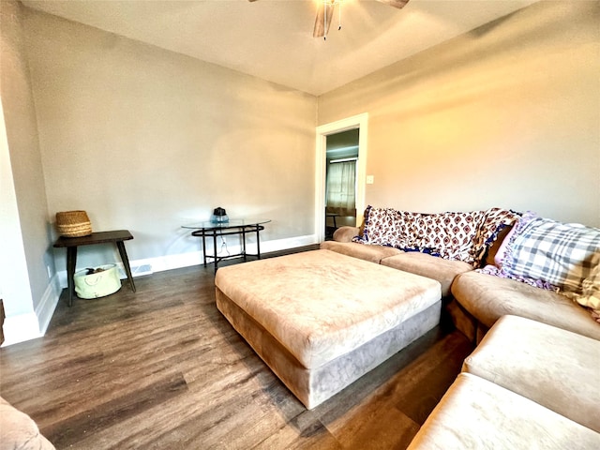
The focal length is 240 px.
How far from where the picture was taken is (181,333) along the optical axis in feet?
5.93

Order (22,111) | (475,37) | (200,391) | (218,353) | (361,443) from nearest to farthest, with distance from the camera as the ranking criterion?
(361,443) < (200,391) < (218,353) < (22,111) < (475,37)

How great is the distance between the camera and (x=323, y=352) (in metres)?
1.12

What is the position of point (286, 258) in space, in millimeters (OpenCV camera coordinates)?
(-127, 310, 2262)

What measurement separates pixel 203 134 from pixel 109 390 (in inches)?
116

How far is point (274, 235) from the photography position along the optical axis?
13.9 feet

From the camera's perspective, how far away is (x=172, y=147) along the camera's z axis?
310 cm

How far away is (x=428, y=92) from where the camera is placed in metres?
2.91

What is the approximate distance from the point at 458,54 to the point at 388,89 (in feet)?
2.73

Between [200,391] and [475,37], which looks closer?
[200,391]

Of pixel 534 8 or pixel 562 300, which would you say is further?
pixel 534 8

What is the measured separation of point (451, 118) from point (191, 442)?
3.50m

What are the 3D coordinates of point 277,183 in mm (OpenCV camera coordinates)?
(-377, -713, 4148)

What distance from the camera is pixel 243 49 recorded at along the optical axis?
2.91m

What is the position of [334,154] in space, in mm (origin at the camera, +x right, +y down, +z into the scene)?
(1052, -2176, 7457)

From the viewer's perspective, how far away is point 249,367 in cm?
146

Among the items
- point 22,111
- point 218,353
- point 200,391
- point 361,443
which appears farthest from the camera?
point 22,111

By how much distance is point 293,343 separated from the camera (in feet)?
3.78

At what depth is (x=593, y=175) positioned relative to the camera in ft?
6.40

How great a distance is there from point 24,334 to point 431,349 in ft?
9.24

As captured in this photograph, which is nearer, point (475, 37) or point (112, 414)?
point (112, 414)

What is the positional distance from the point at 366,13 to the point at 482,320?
108 inches

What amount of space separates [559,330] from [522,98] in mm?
2198
